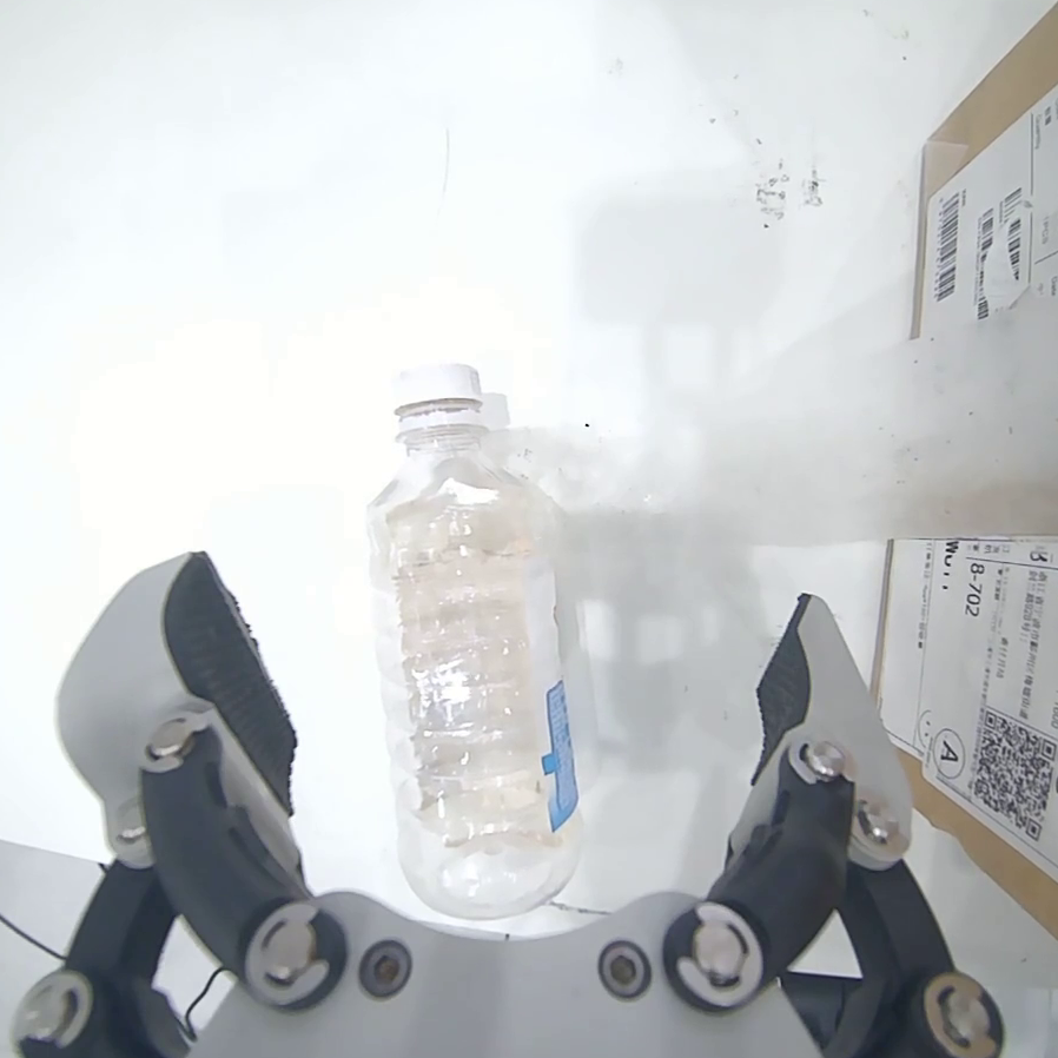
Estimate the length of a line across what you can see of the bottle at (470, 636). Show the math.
Real size ≈ 18.0 cm
Edges: (449, 364), (492, 917)
Apparent size = √((492 − 449)² + (917 − 364)²) = 555 px
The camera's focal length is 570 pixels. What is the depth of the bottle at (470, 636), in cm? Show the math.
Distance = focal length × real size ÷ apparent size = 570 × 18.0 ÷ 555 = 18.5 cm
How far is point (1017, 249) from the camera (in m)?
0.141
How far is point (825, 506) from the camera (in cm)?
21.3
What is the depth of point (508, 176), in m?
0.209
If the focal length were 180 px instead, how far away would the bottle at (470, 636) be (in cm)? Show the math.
Distance = focal length × real size ÷ apparent size = 180 × 18.0 ÷ 555 = 5.8 cm
